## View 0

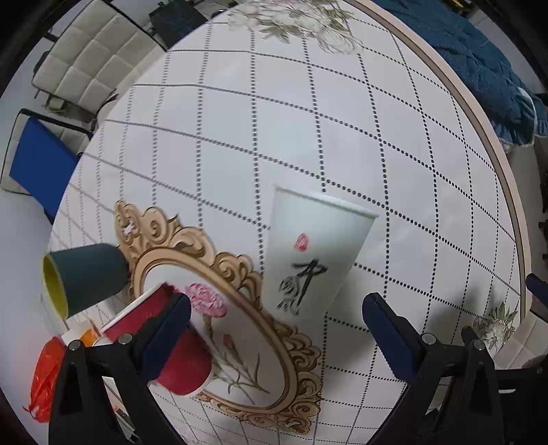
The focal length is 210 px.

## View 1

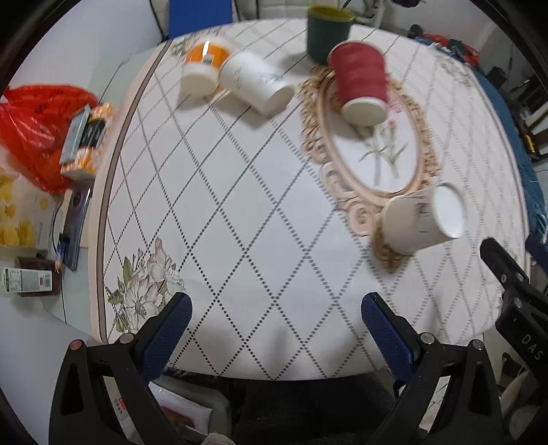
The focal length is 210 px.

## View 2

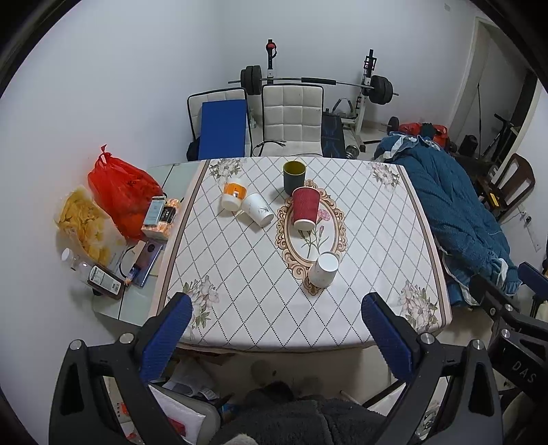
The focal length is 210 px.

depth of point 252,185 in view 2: 759 mm
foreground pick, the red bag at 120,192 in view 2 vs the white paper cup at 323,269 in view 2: The white paper cup
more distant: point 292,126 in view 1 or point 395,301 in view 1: Point 292,126 in view 1
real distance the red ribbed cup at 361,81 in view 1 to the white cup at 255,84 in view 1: 133 mm
